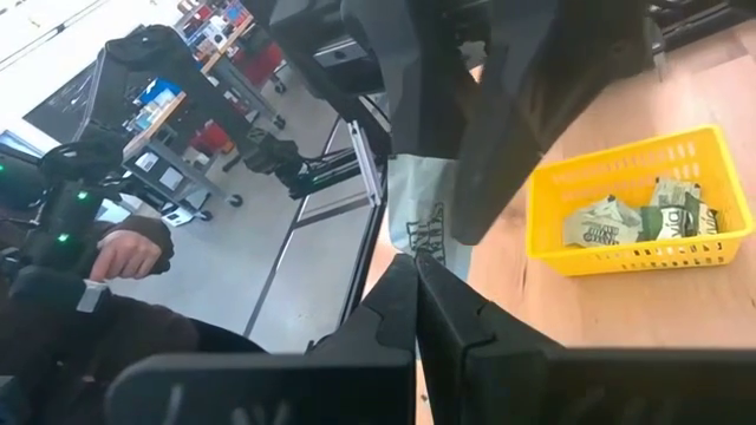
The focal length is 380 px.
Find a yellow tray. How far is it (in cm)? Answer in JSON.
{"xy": [686, 155], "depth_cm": 33.2}
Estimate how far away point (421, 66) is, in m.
0.12
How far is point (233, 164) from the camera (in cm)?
375.5
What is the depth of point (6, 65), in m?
3.22
